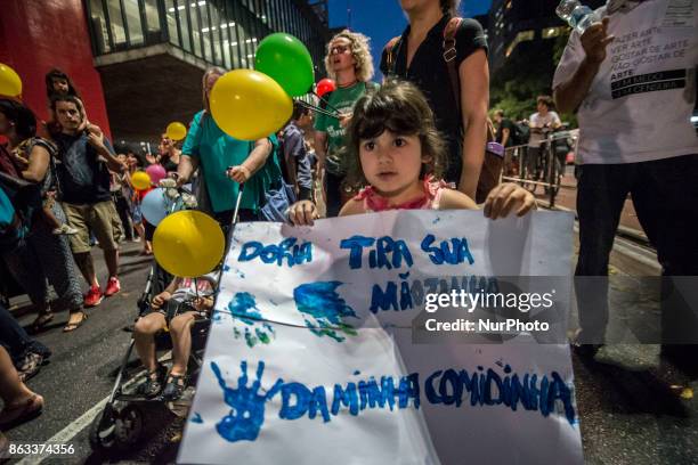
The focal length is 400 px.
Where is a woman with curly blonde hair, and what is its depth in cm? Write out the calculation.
Location: (342, 98)
Edge pixels: (329, 217), (354, 32)
Apparent size = sqrt((354 - 329)**2 + (217 - 32)**2) = 187 px
True size ~ 87.6 cm
Depth = focal length * true size / apparent size = 400 * 87.6 / 187 = 187.4 cm
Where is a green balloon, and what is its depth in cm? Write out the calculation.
Location: (285, 63)
Edge pixels: (265, 38), (309, 89)
Apparent size = sqrt((309 - 265)**2 + (89 - 38)**2) = 67 px
True size ~ 26.8 cm
Depth = focal length * true size / apparent size = 400 * 26.8 / 67 = 160.0 cm
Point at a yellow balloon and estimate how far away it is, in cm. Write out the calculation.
Location: (249, 104)
Edge pixels: (209, 96), (290, 114)
Apparent size = sqrt((290 - 209)**2 + (114 - 96)**2) = 83 px
True size ~ 24.8 cm
Depth = focal length * true size / apparent size = 400 * 24.8 / 83 = 119.5 cm
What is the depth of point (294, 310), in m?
0.896
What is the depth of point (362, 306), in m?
0.897
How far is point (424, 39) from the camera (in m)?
1.328
